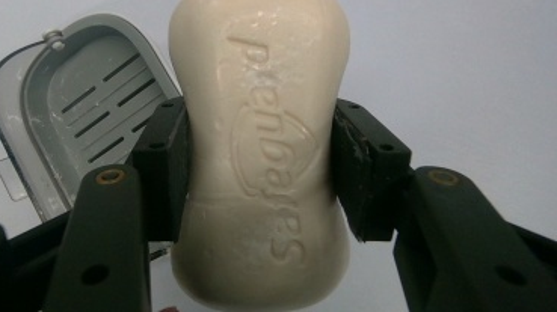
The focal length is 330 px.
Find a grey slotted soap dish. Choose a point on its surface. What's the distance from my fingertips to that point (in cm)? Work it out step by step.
Where the fingertips would meet: pixel (251, 117), depth ≈ 10.8 cm
Grey slotted soap dish: pixel (94, 83), depth ≈ 17.8 cm
Ahead = object depth − fingertip depth = 17.8 − 10.8 = 7.0 cm
Right of the fingertips ≈ -8.3 cm
Down from the fingertips ≈ -2.1 cm
Distance = √(ahead² + right² + down²) = √(7.0² + (-8.3)² + (-2.1)²) = 11.1 cm
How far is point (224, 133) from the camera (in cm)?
7.6
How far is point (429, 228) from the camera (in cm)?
6.0
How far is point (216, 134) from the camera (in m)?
0.077
